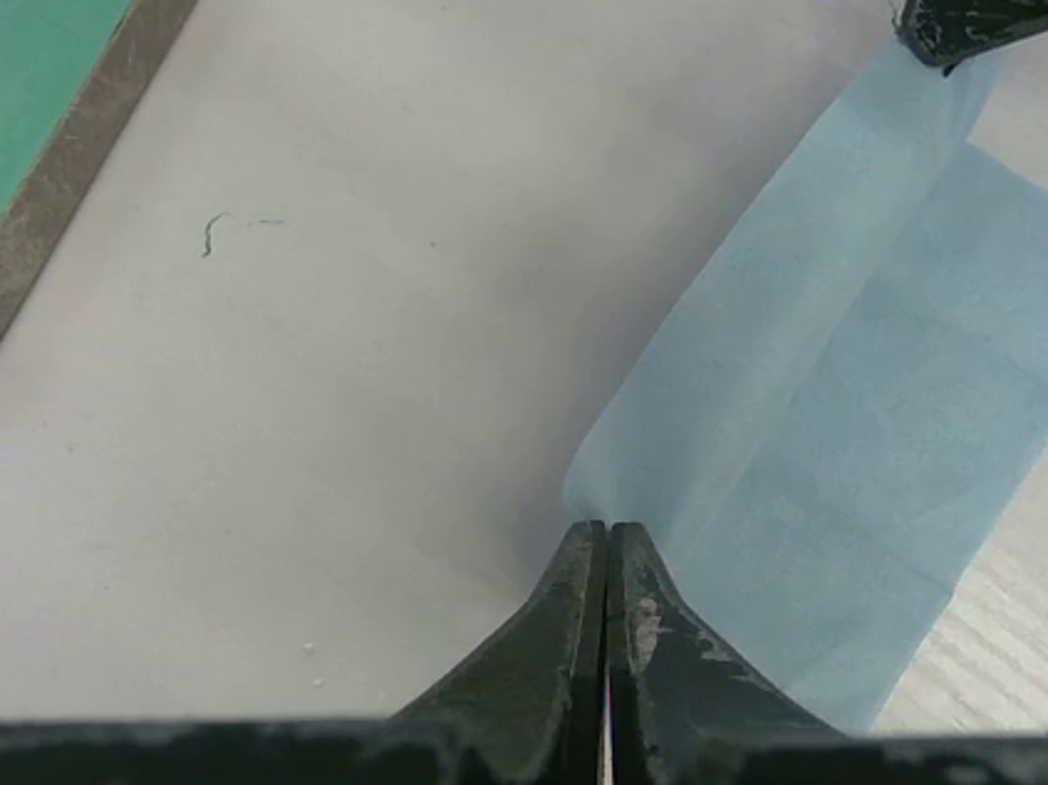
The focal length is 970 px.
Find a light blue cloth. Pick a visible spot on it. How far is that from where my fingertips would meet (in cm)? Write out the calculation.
Where the fingertips would meet: at (607, 543), depth ≈ 14.9 cm
Light blue cloth: at (818, 439), depth ≈ 19.9 cm
Ahead = object depth - fingertip depth = 19.9 - 14.9 = 5.0 cm
Right of the fingertips ≈ 4.3 cm
Down from the fingertips ≈ -1.5 cm
Distance = √(ahead² + right² + down²) = √(5.0² + 4.3² + (-1.5)²) = 6.8 cm
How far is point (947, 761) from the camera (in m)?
0.033
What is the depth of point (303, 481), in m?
0.195
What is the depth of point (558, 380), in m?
0.200
